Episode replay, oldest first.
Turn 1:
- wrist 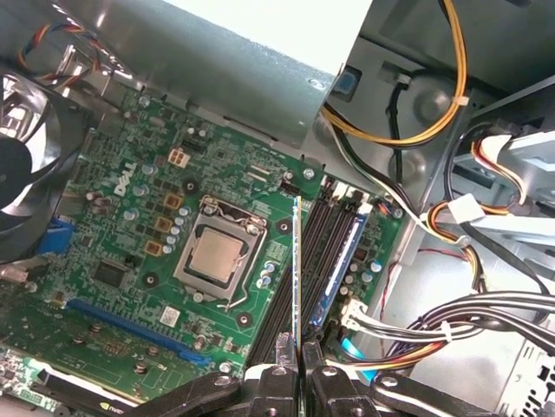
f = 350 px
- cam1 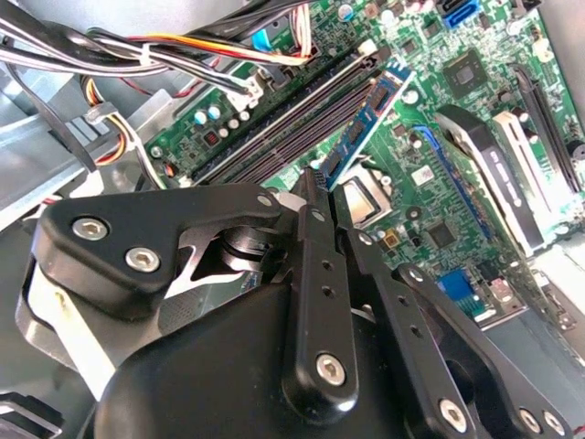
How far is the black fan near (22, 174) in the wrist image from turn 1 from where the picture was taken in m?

0.167

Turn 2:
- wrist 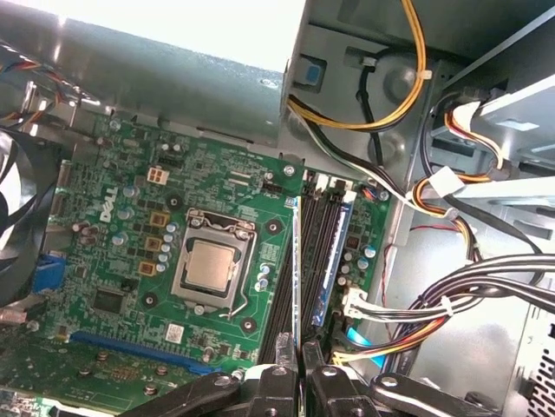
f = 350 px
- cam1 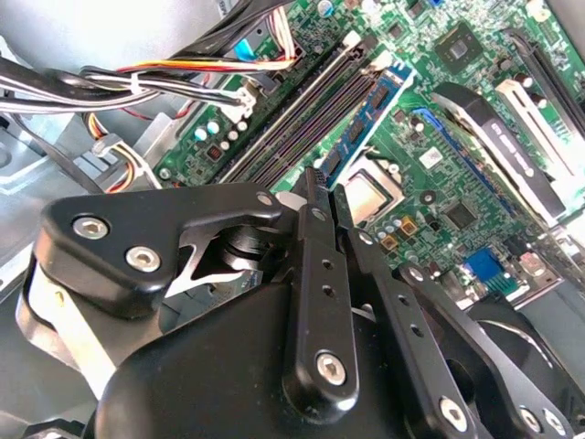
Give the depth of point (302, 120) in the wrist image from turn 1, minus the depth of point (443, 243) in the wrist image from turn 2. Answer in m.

-0.092

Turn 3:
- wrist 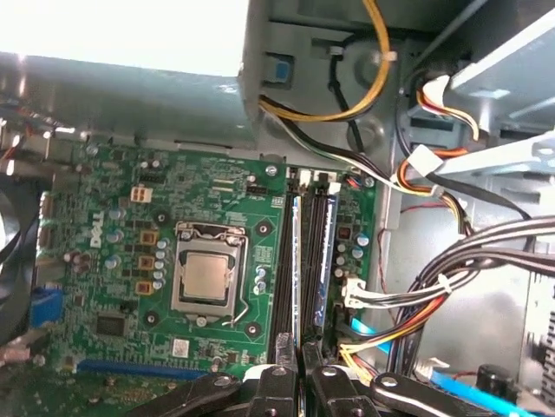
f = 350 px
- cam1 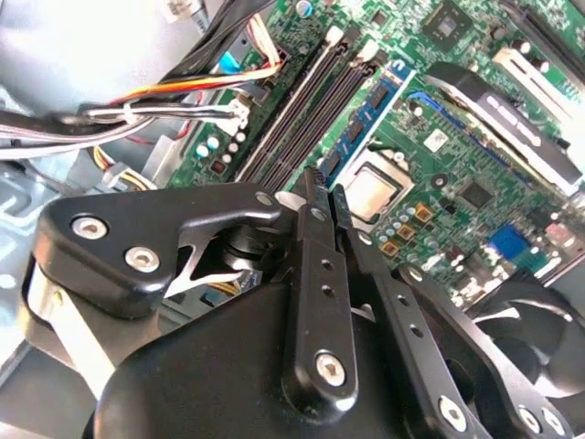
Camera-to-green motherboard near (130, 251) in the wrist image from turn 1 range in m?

0.255

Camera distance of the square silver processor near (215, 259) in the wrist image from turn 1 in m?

0.250

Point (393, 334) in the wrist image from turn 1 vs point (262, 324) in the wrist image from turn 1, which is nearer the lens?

point (393, 334) in the wrist image from turn 1

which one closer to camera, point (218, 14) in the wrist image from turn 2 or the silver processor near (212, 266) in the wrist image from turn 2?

point (218, 14) in the wrist image from turn 2

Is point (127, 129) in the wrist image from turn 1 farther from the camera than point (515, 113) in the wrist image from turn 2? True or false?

true

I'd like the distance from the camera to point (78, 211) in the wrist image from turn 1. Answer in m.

0.250

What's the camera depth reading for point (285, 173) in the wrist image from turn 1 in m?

0.252

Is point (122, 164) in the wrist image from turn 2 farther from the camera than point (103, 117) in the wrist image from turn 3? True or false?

true

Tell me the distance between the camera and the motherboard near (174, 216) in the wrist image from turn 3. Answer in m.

0.254

